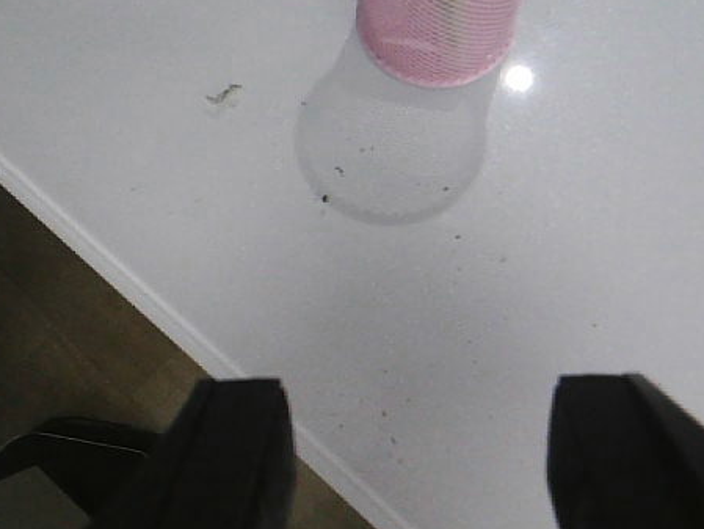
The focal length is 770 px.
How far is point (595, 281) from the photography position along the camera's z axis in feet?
1.162

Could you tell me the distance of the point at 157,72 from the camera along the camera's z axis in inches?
15.47

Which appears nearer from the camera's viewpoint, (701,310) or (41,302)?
(701,310)

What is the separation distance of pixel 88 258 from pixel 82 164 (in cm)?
4.8

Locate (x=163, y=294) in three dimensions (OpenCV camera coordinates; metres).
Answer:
(-0.085, 0.013, 0.358)

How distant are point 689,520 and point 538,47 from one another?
0.346 meters

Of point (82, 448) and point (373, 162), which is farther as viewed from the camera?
point (82, 448)

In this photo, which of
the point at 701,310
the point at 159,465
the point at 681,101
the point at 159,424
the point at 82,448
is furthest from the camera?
the point at 159,424

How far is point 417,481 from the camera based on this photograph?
1.083 feet

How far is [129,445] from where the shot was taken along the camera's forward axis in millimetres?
1084

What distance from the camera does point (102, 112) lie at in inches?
15.23

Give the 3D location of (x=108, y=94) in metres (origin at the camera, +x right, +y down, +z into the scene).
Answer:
(-0.120, -0.084, 0.390)

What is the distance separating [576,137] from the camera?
1.236ft

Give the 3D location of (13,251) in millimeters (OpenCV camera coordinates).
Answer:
(-522, -21, 1242)

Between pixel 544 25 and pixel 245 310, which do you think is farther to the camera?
pixel 544 25

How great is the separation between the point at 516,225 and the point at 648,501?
28.5 centimetres

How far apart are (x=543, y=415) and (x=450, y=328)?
55 mm

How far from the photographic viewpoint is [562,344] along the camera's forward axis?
1.135 feet

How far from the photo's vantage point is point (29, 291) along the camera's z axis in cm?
122.2

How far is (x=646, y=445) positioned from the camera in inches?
3.70

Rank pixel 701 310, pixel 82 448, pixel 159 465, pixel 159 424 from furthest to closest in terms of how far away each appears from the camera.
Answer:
pixel 159 424 > pixel 82 448 > pixel 701 310 > pixel 159 465

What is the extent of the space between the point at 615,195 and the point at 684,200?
0.109ft

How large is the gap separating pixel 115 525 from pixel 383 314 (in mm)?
270
